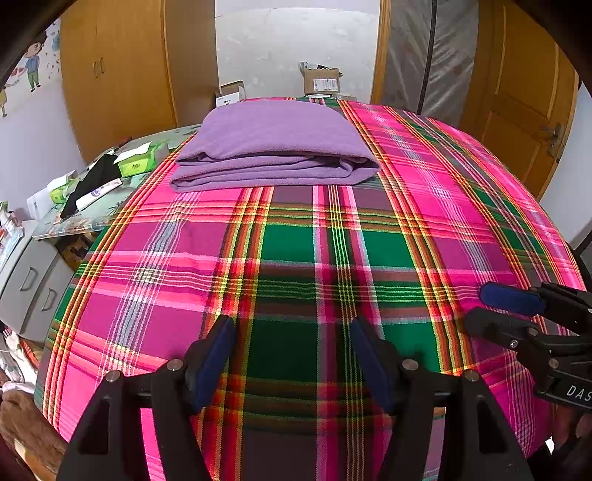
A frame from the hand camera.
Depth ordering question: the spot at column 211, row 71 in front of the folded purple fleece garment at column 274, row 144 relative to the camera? no
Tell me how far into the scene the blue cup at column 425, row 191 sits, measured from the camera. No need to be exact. I'd need a view that shows the blue cup, and this one doesn't.
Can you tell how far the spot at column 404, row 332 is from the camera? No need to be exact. 0.12 metres
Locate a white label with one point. column 321, row 80
